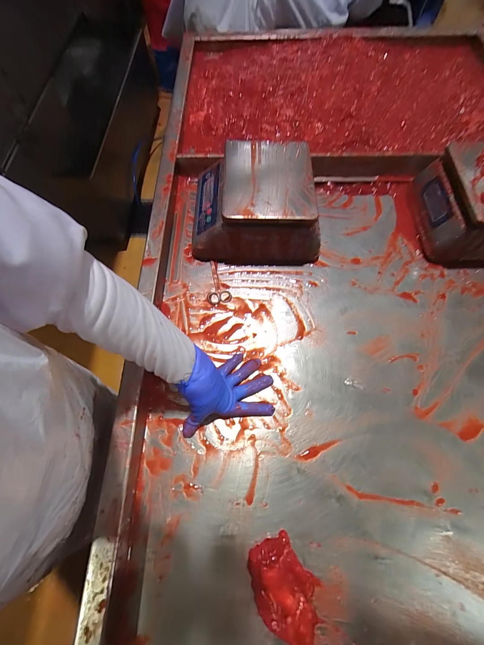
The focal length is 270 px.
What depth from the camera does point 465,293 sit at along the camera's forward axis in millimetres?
597

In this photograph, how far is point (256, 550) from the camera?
1.338 ft

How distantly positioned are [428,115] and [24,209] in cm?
105.5

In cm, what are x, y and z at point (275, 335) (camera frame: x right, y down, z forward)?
(6.8, 2.7, 55.8)

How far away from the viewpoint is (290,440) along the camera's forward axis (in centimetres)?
47.9

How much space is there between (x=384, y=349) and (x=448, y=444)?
0.19m

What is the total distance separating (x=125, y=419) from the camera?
1.493ft

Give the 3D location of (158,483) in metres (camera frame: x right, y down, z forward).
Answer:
(-0.136, 0.265, 0.448)

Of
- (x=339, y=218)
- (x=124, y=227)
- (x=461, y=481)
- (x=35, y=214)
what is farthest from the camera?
(x=124, y=227)

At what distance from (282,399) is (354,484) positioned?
17.6cm

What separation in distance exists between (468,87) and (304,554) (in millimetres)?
1343

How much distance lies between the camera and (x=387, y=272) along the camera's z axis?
0.62 m

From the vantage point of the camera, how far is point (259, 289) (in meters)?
0.60

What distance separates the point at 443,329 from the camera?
0.56m

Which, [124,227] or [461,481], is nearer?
[461,481]

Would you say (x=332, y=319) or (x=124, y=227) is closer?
(x=332, y=319)

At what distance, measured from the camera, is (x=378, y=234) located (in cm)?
67.4

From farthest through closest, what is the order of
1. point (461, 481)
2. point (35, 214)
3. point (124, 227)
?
point (124, 227)
point (461, 481)
point (35, 214)

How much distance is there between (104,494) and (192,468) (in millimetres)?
134

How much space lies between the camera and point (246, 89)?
802mm

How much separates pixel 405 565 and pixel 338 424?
0.697ft

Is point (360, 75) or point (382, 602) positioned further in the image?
point (360, 75)

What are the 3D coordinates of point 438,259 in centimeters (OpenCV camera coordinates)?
(44.6, -14.3, 62.1)
